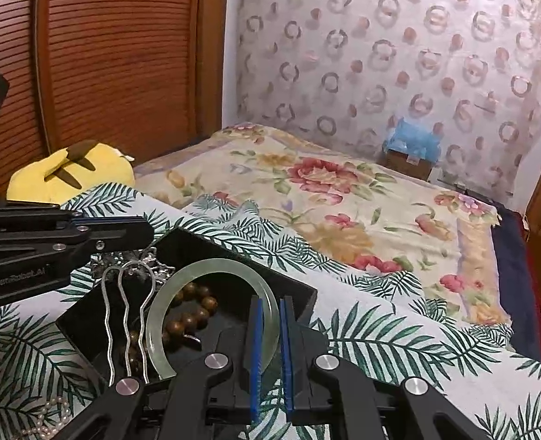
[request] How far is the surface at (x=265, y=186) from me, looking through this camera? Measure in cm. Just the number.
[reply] 100.0
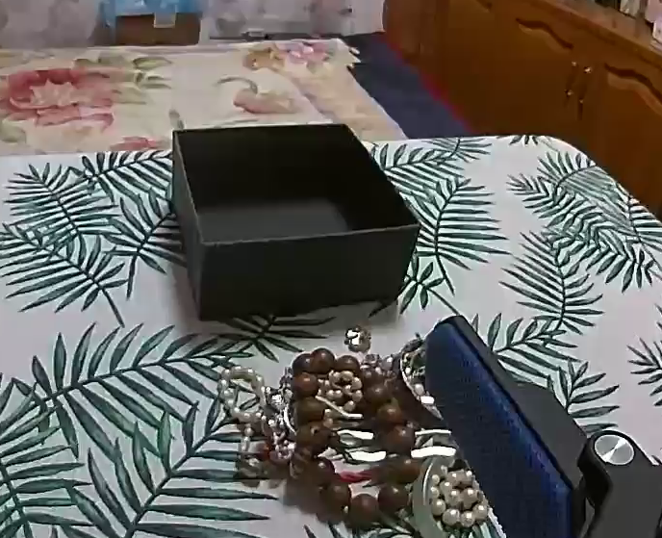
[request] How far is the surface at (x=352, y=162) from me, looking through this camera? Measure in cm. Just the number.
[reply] 41.7
